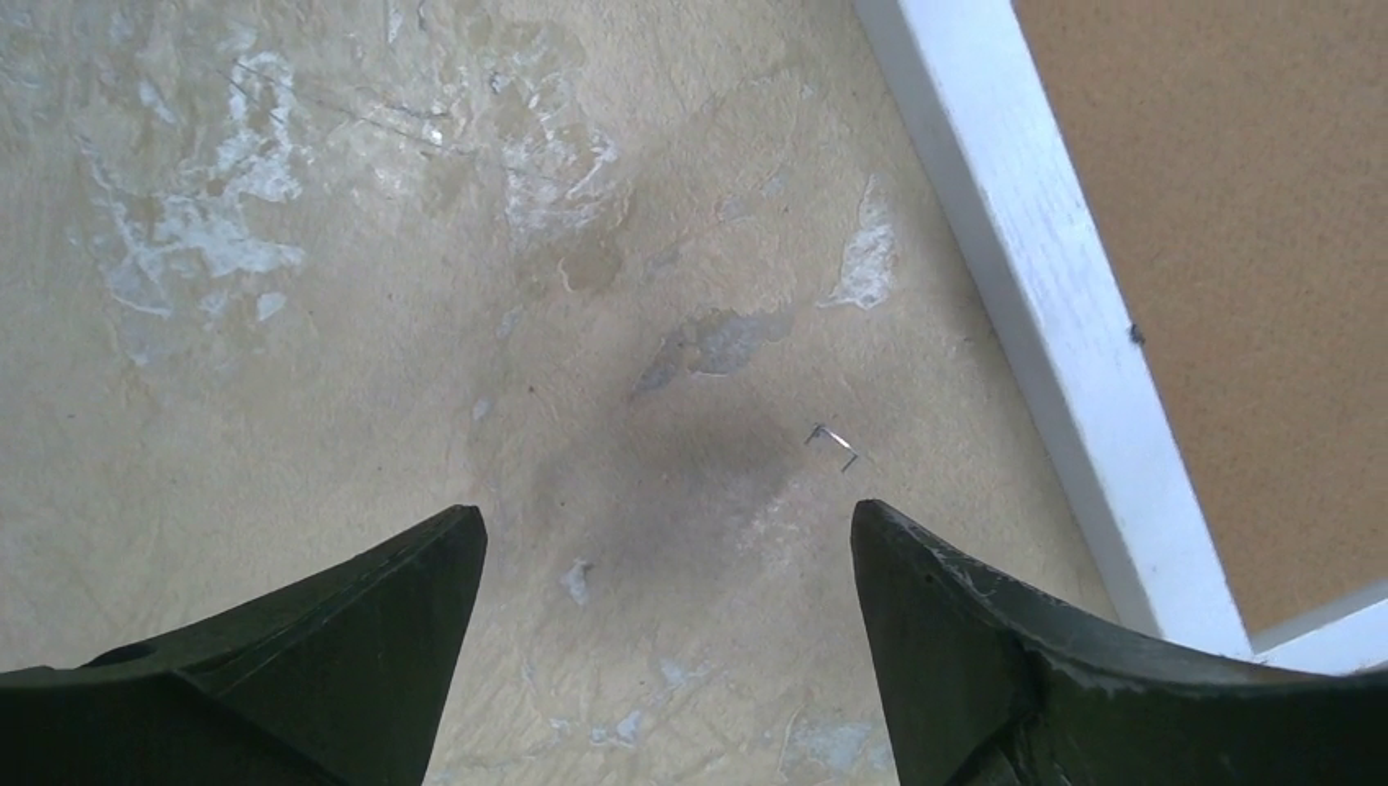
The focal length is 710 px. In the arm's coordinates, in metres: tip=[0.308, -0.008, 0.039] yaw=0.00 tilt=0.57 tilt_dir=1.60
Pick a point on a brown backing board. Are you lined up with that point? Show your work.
Brown backing board: pixel (1216, 94)
Going straight down, the gripper lands at: (674, 472)
Gap right in the picture ≈ 0.119 m
Gap up in the picture ≈ 0.088 m
Picture right, in the arm's axes = (cos(yaw), sin(yaw)) = (cos(0.00), sin(0.00)) = (1.000, 0.000)
Picture up, in the arm's axes = (-sin(yaw), cos(yaw)) = (0.000, 1.000)
Move = gap right × picture right + gap up × picture up = 0.119 × (1.000, 0.000) + 0.088 × (0.000, 1.000) = (0.119, 0.088) m
Target = tip + move = (0.308, -0.008) + (0.119, 0.088) = (0.427, 0.080) m
Distance to move = √(0.119² + 0.088²) = 0.148 m
Lined up (within 0.02 m)? 0.148 ≥ 0.02, so no
